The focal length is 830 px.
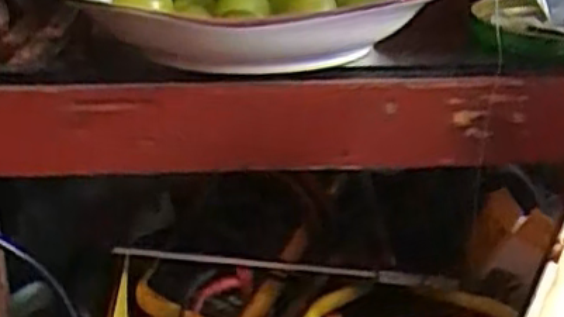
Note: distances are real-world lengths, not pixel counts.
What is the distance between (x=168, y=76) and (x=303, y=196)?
0.159m

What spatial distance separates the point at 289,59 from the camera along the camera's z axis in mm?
411

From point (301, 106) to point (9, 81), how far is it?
0.152 m

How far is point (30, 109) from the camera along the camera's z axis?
432 mm

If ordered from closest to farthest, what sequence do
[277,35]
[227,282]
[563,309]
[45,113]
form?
[563,309] → [277,35] → [45,113] → [227,282]

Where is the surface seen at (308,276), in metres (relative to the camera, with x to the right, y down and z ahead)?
(0.018, 0.080, 0.565)

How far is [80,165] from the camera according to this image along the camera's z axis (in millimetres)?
435

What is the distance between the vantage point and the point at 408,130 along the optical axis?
43.8 cm

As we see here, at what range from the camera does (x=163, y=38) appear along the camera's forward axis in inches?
15.84

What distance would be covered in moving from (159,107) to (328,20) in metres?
0.109

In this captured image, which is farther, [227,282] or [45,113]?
[227,282]

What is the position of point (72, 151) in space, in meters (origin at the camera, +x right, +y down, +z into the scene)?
(-0.112, -0.004, 0.442)

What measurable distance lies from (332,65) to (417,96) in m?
0.047

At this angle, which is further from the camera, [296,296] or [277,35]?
[296,296]

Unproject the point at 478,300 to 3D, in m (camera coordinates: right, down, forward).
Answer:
(0.124, 0.089, 0.528)

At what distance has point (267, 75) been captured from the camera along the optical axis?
426 mm

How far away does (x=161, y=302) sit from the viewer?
1.836ft

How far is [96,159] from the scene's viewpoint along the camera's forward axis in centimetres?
43.9

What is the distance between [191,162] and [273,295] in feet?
0.569

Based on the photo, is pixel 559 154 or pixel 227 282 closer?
pixel 559 154

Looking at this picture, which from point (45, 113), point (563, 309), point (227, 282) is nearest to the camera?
point (563, 309)

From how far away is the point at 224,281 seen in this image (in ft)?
1.777

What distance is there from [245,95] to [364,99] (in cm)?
6.3
